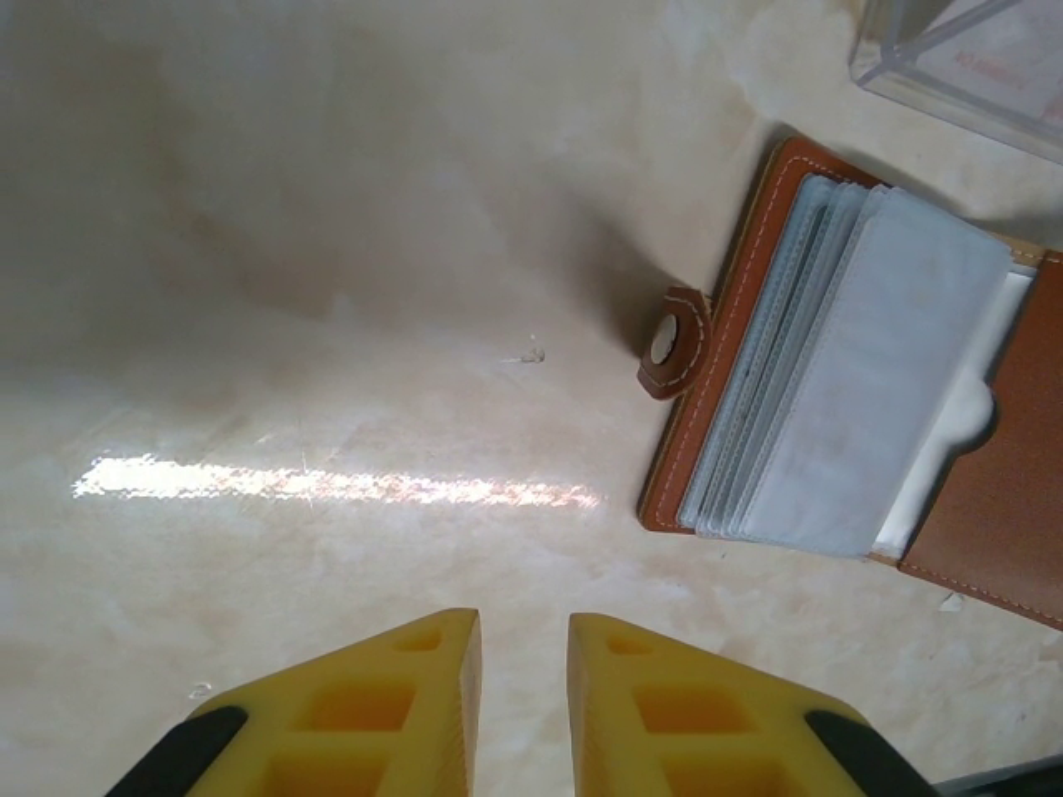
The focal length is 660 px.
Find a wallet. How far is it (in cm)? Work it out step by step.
Position in the image: (827, 432)
Endpoints: (837, 554), (921, 202)
Span in the image = √((921 − 837)² + (554 − 202)²) = 362 px
Actual span ≈ 9.9 cm
Depth = focal length × actual span ÷ span in the image = 660 × 9.9 ÷ 362 = 18.0 cm
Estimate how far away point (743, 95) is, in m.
0.148
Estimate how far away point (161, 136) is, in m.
0.110
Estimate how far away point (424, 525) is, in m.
0.154
